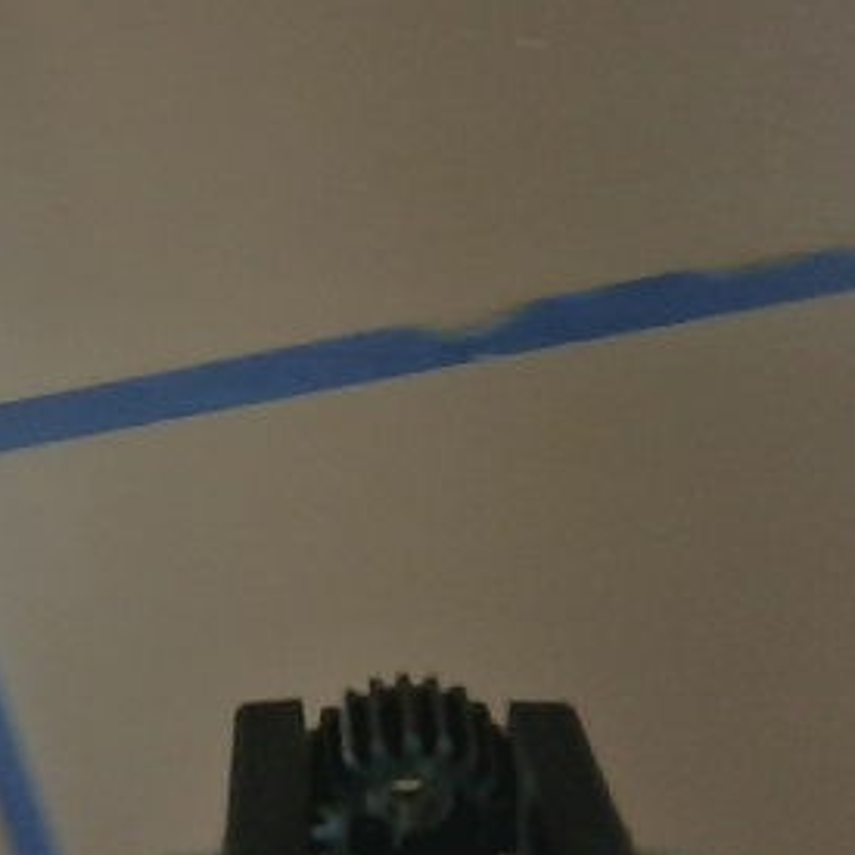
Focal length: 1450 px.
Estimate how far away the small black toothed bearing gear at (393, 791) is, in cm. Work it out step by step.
Actual size ≈ 1.8 cm
Edge pixels: (315, 791), (508, 791)
Size in the image = 508 - 315 = 193 px
Depth = focal length · actual size / size in the image = 1450 · 1.8 / 193 = 13.5 cm
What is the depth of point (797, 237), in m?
0.261
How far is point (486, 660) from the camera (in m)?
0.294
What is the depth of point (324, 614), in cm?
29.2
